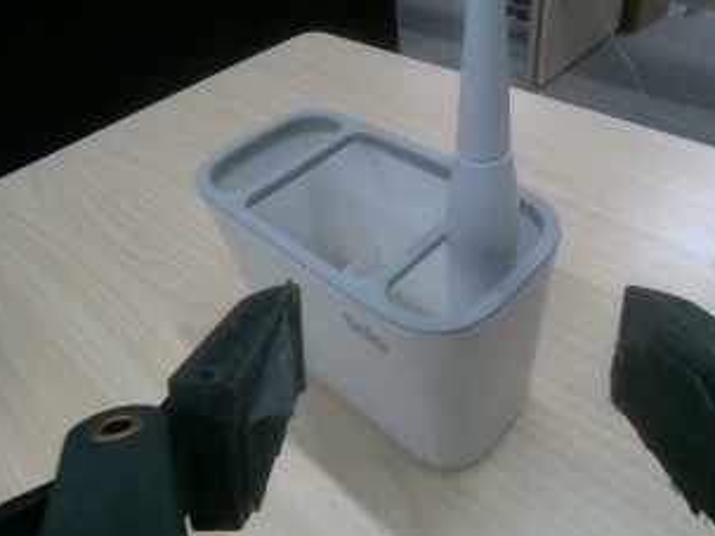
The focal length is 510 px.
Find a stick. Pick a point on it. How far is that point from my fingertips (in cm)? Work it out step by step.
Where the fingertips would meet: pixel (452, 312), depth ≈ 11.2 cm
Stick: pixel (482, 178), depth ≈ 14.7 cm
Ahead = object depth − fingertip depth = 14.7 − 11.2 = 3.5 cm
Right of the fingertips ≈ 1.1 cm
Down from the fingertips ≈ -3.6 cm
Distance = √(ahead² + right² + down²) = √(3.5² + 1.1² + (-3.6)²) = 5.1 cm
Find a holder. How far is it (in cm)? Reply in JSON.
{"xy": [385, 308], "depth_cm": 15.9}
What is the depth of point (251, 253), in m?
0.21
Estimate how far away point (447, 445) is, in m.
0.22
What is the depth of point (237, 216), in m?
0.20
